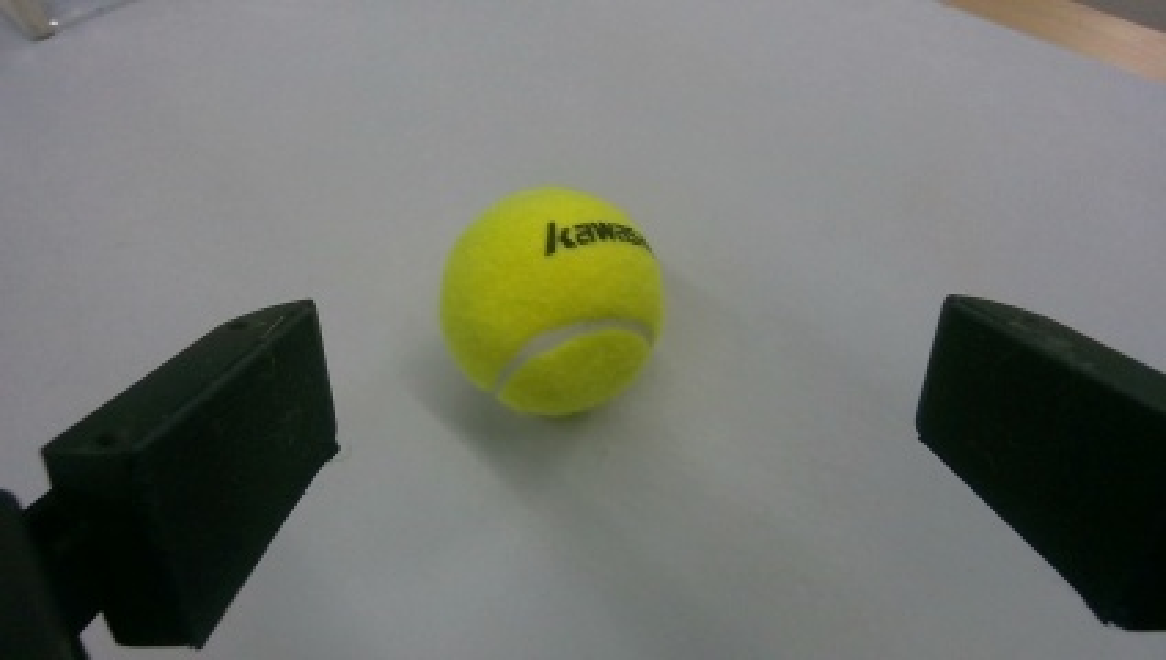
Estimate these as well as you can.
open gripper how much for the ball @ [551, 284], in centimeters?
6.0 centimeters.

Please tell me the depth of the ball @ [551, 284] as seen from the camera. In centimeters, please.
15.0 centimeters.

